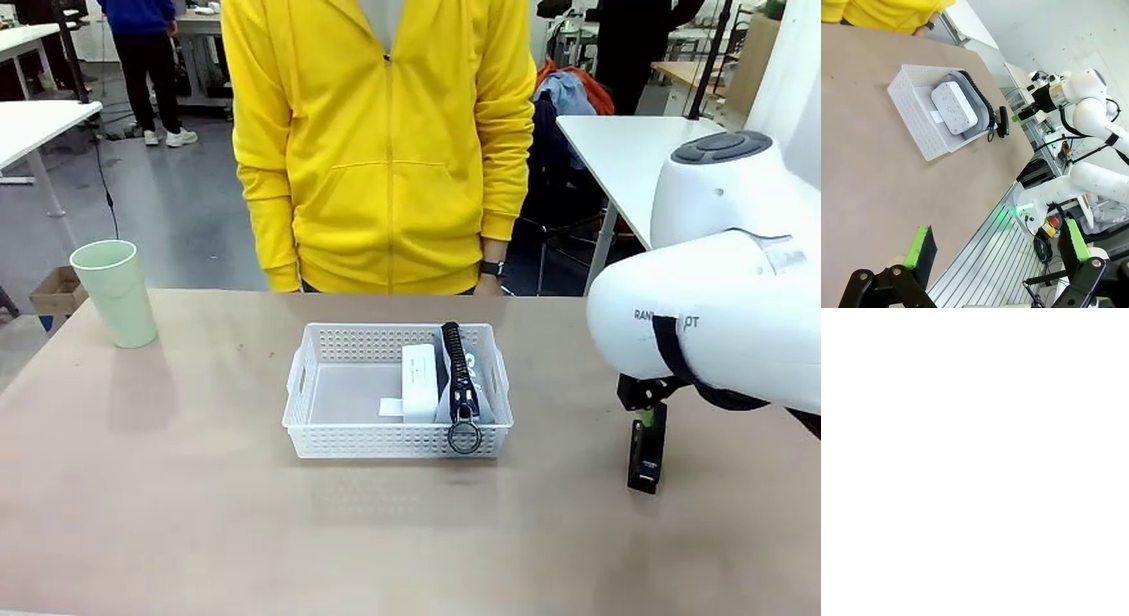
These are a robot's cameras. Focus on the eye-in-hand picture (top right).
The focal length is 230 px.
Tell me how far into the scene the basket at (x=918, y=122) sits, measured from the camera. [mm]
The distance from the camera to the basket at (x=918, y=122) is 477 millimetres.

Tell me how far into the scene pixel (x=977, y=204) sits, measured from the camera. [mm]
In camera coordinates, pixel (x=977, y=204) has a depth of 585 millimetres.

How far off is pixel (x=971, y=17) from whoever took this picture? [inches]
Relative to the camera, pixel (x=971, y=17) sits at a depth of 57.4 inches.

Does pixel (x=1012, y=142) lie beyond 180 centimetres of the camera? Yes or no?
no

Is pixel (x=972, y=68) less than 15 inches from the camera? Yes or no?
no

